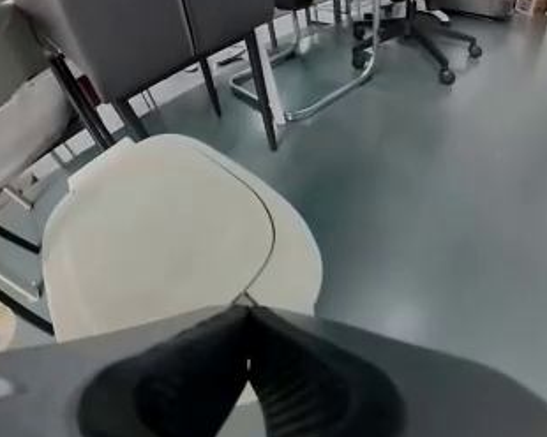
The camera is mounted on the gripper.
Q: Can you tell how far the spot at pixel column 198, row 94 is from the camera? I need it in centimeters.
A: Depth: 120.6 centimeters.
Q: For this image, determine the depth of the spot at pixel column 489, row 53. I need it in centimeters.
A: Close to 102.6 centimeters.
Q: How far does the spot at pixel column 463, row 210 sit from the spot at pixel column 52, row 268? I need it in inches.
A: About 32.0 inches.
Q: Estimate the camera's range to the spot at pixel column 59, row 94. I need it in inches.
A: It's 14.6 inches away.
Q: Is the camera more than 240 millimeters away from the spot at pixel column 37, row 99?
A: Yes
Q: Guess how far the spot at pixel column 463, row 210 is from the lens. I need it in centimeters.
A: Maybe 62.4 centimeters.
